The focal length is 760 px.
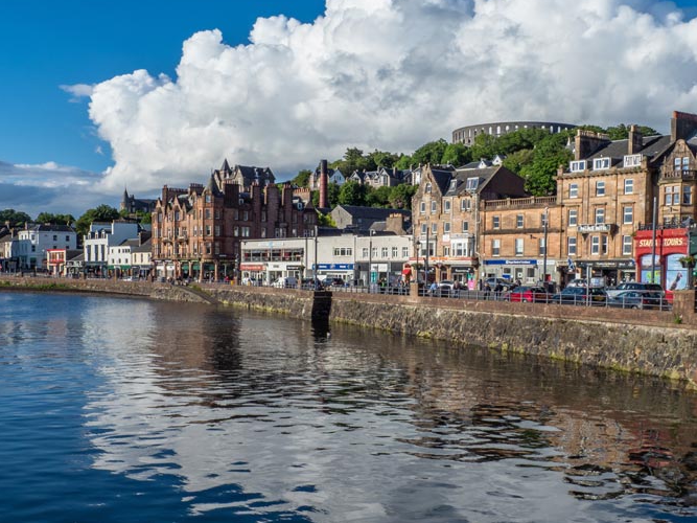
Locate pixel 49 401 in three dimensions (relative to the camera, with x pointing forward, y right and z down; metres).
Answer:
(27.86, -10.72, 5.01)

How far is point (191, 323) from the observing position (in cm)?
6555

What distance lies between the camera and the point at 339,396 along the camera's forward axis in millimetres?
29690

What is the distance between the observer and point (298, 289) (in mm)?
76431

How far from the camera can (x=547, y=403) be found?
28.3 meters

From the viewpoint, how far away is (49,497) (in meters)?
16.4

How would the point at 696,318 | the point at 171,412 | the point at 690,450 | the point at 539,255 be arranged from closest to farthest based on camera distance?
the point at 690,450
the point at 171,412
the point at 696,318
the point at 539,255

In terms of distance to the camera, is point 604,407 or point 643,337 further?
point 643,337

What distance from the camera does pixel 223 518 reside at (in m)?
15.1

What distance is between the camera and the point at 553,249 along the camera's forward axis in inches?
2898

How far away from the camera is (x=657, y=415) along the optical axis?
26064mm

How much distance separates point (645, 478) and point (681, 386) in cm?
1529

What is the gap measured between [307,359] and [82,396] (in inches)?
613

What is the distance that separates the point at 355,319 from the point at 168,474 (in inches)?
1857

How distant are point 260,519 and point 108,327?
4881 centimetres

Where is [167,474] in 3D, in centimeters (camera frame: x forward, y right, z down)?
(1822, -426, 503)

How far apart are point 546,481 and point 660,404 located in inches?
498

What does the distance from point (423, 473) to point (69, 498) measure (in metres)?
7.98

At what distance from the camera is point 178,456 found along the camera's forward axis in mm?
19899

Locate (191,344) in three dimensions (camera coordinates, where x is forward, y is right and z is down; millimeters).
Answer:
(48974, -9938, 5288)

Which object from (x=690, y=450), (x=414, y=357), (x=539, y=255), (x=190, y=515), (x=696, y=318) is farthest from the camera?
(x=539, y=255)

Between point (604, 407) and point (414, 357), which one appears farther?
point (414, 357)
